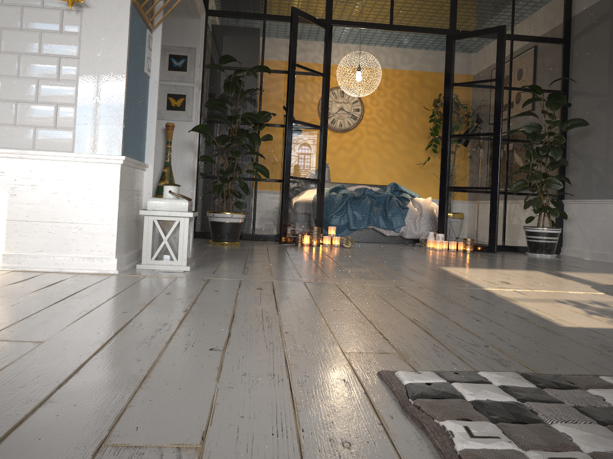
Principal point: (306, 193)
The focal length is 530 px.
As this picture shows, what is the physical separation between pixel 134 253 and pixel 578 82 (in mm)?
4940

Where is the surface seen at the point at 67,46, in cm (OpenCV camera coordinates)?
(-120, -74, 265)

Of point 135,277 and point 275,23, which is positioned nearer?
point 135,277

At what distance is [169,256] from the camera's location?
2.93 m

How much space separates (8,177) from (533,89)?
474cm

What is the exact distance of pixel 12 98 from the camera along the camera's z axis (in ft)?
8.62

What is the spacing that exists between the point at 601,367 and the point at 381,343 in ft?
1.92

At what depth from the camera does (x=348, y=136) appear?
8317 millimetres

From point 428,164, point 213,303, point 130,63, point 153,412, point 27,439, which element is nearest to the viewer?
point 27,439

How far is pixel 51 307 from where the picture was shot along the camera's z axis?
1812 mm

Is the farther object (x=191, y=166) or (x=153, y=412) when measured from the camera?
(x=191, y=166)

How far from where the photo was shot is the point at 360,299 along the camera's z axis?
228 centimetres

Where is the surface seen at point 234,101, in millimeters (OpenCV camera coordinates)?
(-746, -962, 5523)

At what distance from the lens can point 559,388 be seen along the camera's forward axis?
1165 millimetres

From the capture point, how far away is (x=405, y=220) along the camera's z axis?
6.02 m

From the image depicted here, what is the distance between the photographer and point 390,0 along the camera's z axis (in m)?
5.69

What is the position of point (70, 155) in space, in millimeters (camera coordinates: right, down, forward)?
(-1177, -192, 2646)

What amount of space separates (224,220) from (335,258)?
47.1 inches

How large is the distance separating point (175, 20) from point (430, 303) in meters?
4.21

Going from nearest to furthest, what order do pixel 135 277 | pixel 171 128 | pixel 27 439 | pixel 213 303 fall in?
pixel 27 439
pixel 213 303
pixel 135 277
pixel 171 128

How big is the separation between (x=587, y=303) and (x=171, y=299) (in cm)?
189

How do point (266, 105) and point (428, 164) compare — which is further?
point (428, 164)

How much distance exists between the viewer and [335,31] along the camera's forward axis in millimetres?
7773
